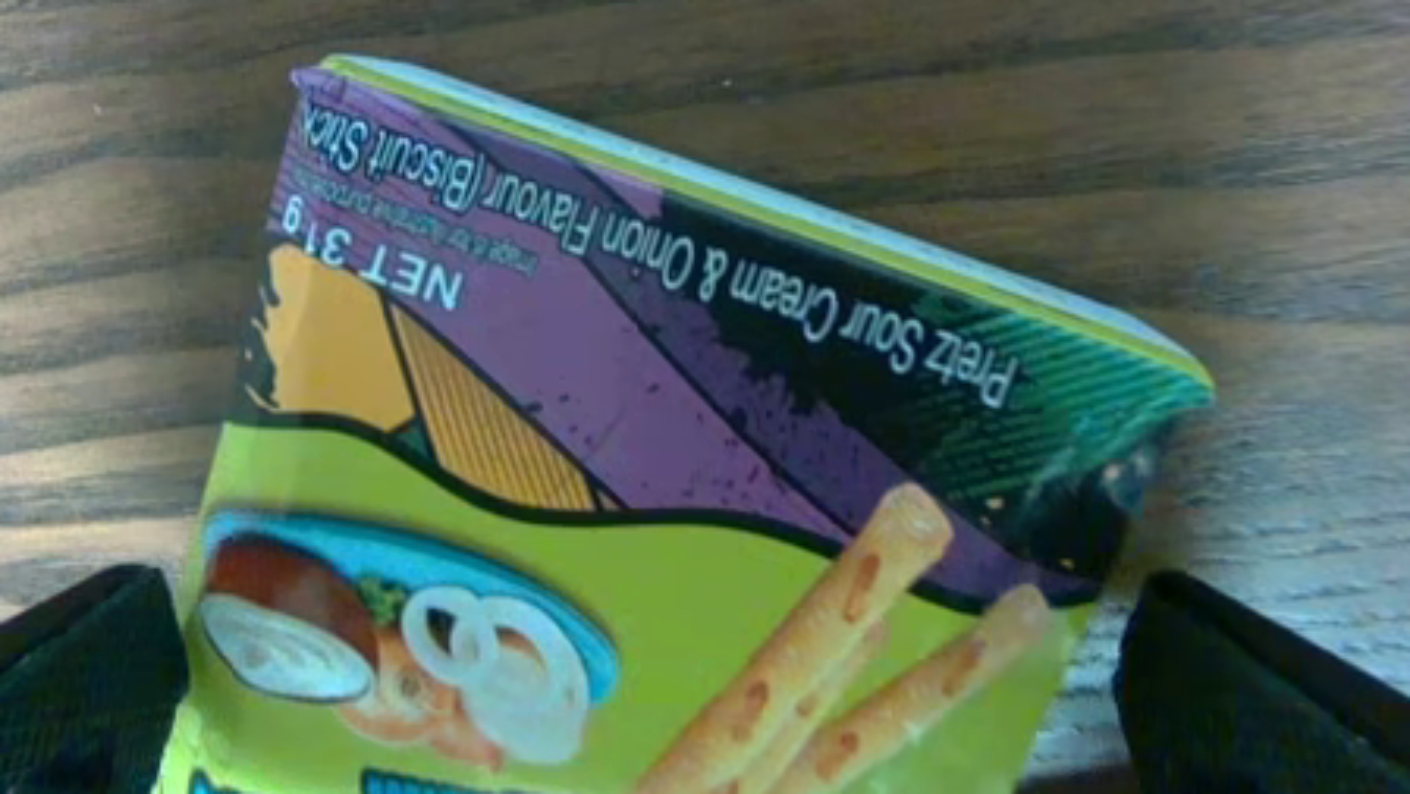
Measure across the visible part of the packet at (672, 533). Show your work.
True span ≈ 7.3 cm
Edge pixels: (223, 433), (1084, 626)
Apparent span = √((1084 − 223)² + (626 − 433)²) = 882 px
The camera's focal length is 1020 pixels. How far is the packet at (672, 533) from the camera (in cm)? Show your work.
Depth = focal length × true span ÷ apparent span = 1020 × 7.3 ÷ 882 = 8.4 cm
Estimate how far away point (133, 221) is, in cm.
12.2
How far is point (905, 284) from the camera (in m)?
0.078
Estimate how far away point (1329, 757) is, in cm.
6.7
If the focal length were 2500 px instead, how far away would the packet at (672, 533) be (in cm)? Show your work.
Depth = focal length × true span ÷ apparent span = 2500 × 7.3 ÷ 882 = 20.7 cm
